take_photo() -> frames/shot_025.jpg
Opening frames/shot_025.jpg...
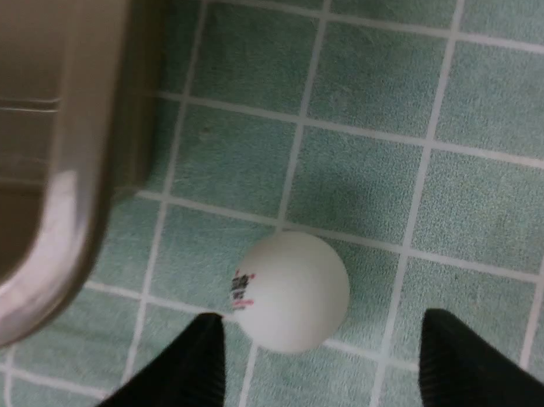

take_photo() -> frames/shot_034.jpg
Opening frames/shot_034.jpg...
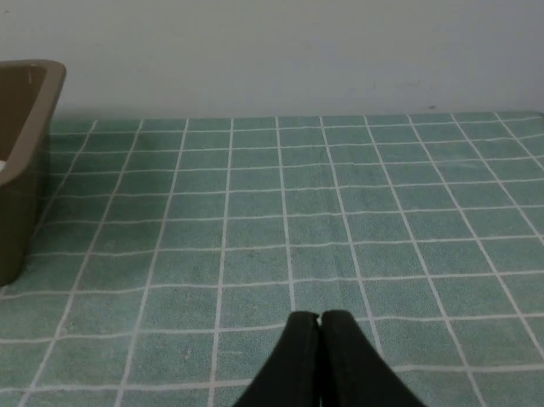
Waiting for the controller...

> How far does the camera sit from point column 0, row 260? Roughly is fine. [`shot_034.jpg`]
Point column 0, row 260 sits about 36 cm away.
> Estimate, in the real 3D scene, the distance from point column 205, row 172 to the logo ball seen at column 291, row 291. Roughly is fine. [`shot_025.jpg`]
Roughly 7 cm in a straight line.
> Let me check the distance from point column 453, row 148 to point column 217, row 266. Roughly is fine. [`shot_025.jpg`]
Approximately 10 cm.
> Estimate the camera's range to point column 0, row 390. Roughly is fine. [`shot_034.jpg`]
Depth: 30 cm.
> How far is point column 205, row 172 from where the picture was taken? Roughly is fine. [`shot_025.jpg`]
Point column 205, row 172 sits about 22 cm away.
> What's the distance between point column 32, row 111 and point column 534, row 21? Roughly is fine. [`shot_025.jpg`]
I'd say 21 cm.
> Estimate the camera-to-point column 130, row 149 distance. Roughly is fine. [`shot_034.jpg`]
Roughly 53 cm.
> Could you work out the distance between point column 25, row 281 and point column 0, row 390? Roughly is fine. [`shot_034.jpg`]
My estimate is 9 cm.
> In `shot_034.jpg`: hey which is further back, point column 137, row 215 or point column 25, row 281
Point column 137, row 215 sits farther back.
